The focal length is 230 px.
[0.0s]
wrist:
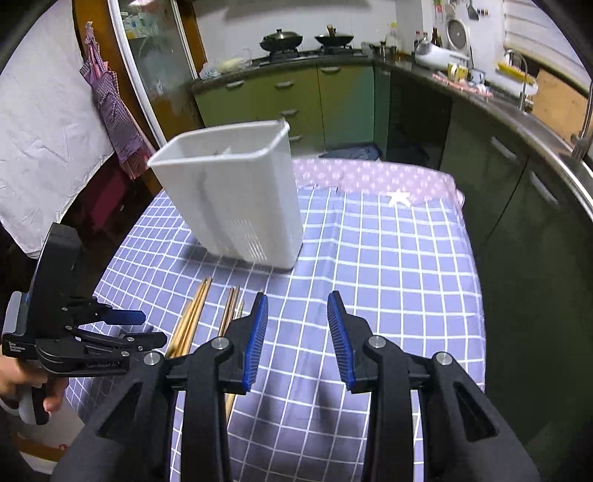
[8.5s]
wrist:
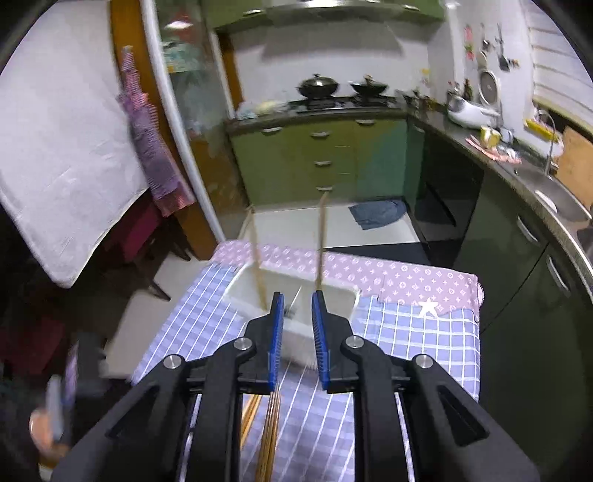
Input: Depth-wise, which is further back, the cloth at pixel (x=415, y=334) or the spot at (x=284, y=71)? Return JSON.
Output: {"value": "spot at (x=284, y=71)"}
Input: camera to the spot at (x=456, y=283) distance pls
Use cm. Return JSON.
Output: {"value_cm": 36.7}
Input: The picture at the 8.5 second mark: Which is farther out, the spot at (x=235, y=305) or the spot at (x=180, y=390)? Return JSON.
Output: {"value": "spot at (x=235, y=305)"}
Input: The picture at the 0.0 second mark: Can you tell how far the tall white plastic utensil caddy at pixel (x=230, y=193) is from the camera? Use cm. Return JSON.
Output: {"value_cm": 19.0}
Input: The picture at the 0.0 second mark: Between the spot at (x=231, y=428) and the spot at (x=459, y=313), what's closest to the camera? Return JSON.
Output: {"value": "spot at (x=231, y=428)"}
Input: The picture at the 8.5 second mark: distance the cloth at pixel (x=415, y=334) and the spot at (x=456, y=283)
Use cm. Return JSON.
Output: {"value_cm": 14.9}
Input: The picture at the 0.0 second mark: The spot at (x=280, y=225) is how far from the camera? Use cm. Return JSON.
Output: {"value_cm": 21.4}
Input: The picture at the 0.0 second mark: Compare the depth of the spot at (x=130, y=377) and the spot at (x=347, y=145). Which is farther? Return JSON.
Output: {"value": "spot at (x=347, y=145)"}
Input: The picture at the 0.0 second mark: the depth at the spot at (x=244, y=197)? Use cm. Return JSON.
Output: {"value_cm": 18.9}
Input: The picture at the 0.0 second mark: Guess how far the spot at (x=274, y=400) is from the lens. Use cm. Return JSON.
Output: {"value_cm": 18.4}
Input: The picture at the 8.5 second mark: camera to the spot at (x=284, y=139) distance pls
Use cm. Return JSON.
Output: {"value_cm": 148.6}
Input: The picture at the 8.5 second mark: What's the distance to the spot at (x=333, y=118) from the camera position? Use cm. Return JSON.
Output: {"value_cm": 135.0}
